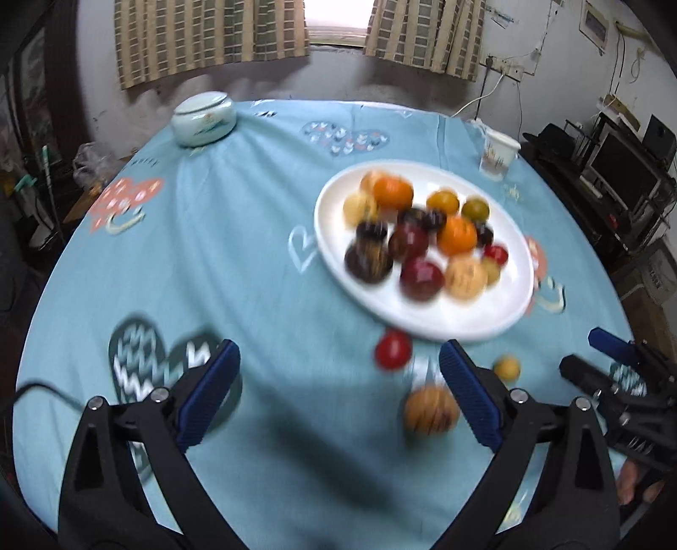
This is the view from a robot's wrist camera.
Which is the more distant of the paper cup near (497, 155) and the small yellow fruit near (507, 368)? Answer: Probably the paper cup.
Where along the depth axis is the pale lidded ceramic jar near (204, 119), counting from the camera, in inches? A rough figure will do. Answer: Roughly 15 inches from the viewpoint.
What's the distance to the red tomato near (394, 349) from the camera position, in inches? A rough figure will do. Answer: 7 inches.
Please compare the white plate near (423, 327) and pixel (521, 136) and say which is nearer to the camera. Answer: The white plate near (423, 327), I think.
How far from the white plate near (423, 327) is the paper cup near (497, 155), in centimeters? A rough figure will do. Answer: Straight line: 38 centimeters.
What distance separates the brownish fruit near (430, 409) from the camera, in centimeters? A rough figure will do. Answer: 15 centimeters from the camera.
